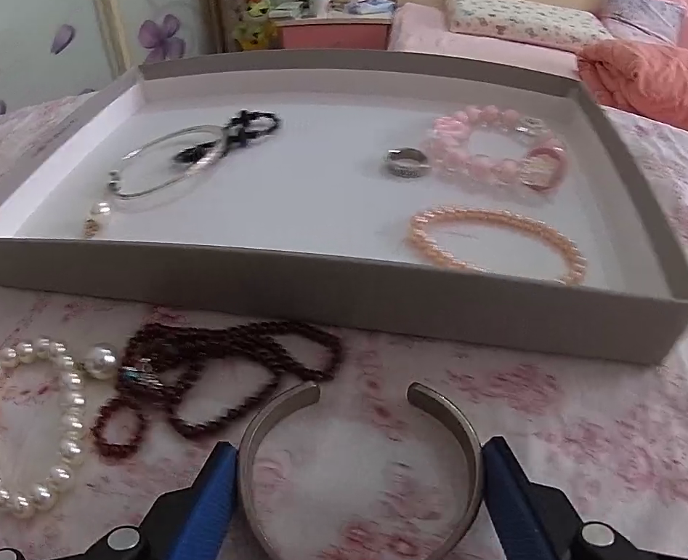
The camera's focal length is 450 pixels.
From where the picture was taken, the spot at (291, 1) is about 1.84 metres away.
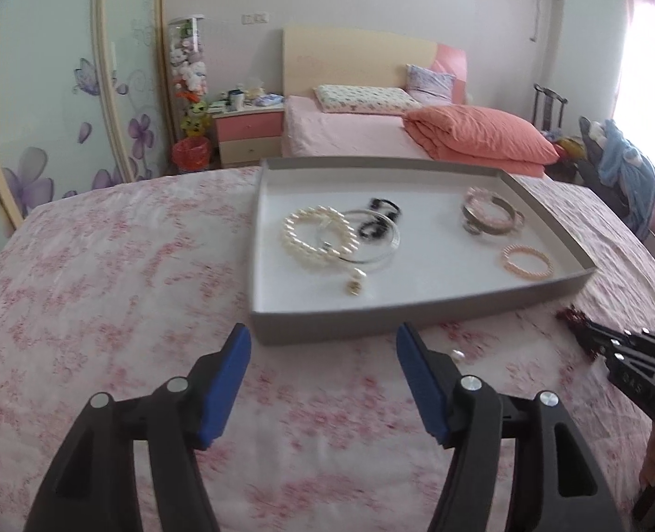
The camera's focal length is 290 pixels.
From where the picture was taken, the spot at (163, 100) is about 1.56 metres away.
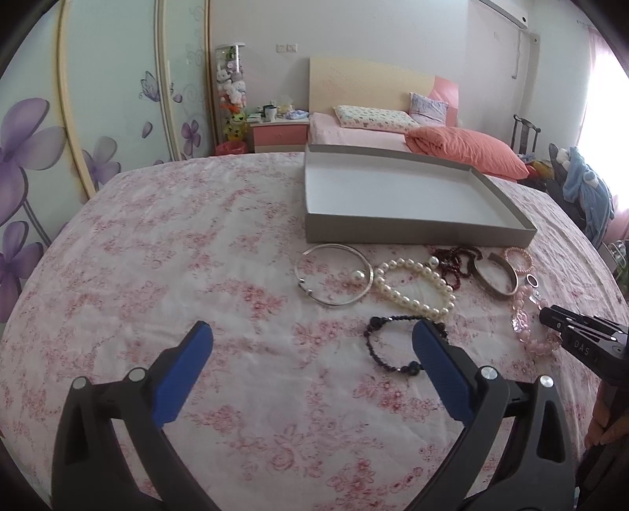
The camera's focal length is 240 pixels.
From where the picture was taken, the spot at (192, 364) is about 0.08 metres away.
